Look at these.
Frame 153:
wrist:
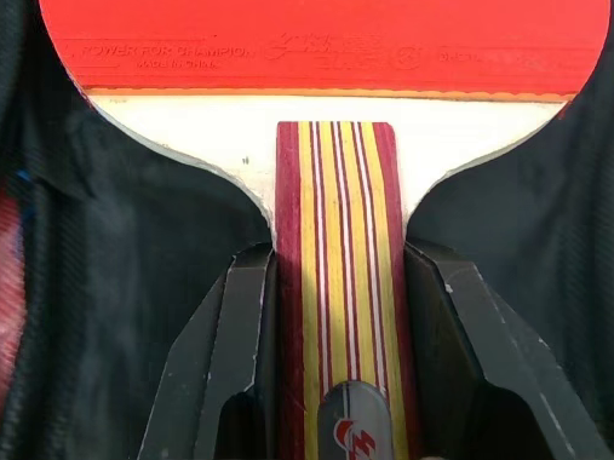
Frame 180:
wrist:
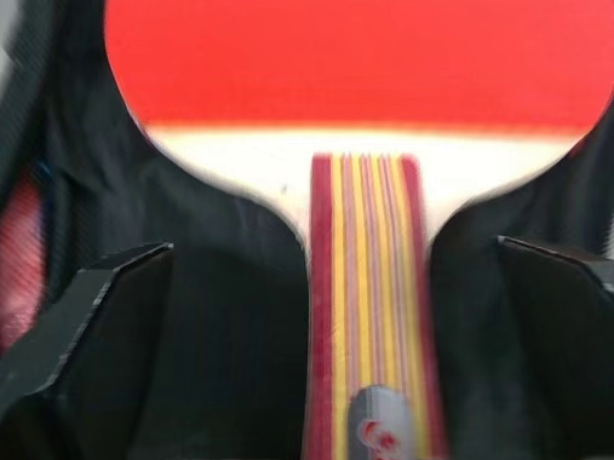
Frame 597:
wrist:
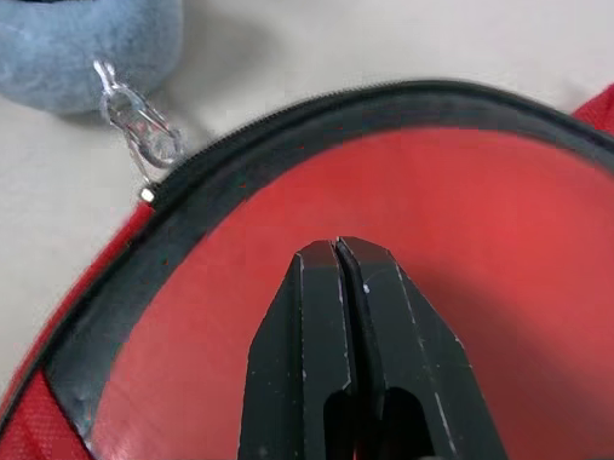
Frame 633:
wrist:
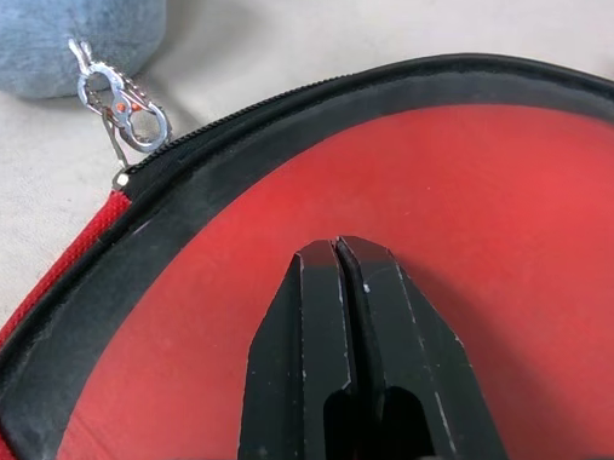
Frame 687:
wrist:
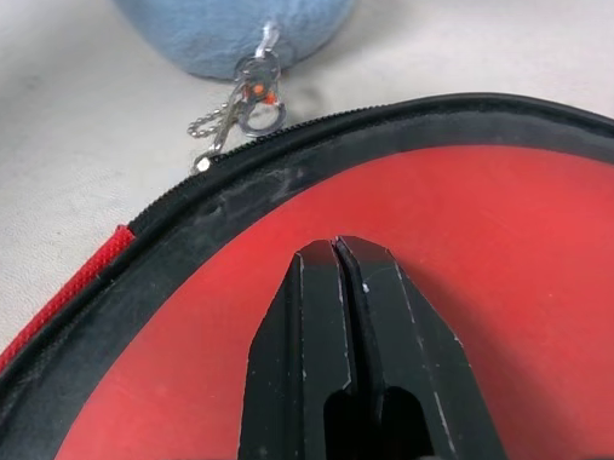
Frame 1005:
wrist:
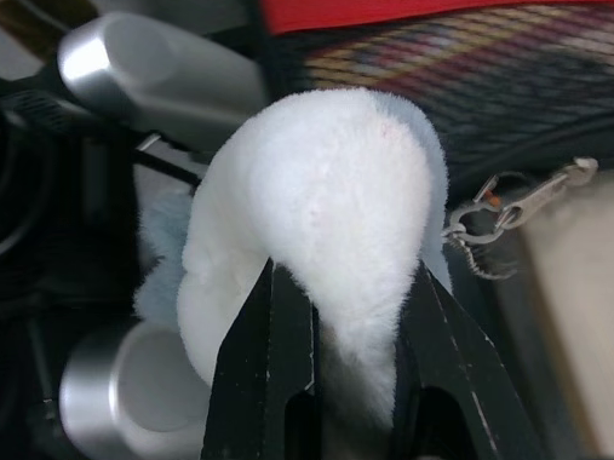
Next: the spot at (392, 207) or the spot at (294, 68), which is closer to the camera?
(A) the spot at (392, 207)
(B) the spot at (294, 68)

(A)

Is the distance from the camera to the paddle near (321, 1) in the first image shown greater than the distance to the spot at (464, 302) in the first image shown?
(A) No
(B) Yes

(B)

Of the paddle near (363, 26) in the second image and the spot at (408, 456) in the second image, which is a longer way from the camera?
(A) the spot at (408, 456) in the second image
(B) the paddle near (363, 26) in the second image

(B)

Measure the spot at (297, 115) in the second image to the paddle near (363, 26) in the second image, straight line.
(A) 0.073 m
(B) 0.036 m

(B)

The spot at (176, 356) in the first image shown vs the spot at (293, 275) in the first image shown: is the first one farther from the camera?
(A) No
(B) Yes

(A)

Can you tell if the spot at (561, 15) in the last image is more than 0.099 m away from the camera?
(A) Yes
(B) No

(A)

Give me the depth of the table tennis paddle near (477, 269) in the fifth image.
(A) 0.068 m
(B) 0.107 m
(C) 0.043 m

(B)

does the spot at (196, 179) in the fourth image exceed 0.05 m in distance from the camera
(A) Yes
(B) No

(A)

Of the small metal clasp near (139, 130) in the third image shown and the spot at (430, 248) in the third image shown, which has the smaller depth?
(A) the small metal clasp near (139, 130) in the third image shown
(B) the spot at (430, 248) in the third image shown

(B)

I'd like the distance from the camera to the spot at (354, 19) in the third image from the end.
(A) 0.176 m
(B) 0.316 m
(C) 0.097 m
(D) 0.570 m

(A)

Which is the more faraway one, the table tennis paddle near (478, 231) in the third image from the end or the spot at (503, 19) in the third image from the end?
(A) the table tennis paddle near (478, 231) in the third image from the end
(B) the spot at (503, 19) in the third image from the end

(B)

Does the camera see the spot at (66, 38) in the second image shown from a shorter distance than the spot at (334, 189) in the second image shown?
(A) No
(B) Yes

(A)

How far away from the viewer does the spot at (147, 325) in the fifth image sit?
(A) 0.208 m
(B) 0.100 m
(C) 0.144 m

(B)

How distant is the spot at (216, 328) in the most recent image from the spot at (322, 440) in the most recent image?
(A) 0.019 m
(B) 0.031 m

(B)

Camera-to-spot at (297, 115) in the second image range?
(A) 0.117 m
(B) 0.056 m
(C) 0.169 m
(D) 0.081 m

(A)

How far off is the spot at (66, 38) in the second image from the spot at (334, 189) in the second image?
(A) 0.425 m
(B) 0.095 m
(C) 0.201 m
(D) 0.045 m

(B)

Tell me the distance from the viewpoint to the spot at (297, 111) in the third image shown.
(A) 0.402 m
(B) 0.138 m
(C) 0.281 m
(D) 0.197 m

(B)

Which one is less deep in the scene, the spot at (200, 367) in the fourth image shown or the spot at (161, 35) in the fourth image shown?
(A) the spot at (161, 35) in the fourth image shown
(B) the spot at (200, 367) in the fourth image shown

(B)

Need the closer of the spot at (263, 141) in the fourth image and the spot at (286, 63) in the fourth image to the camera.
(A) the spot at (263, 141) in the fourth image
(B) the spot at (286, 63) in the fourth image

(A)

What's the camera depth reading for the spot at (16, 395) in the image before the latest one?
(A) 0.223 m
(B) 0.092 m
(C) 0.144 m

(B)

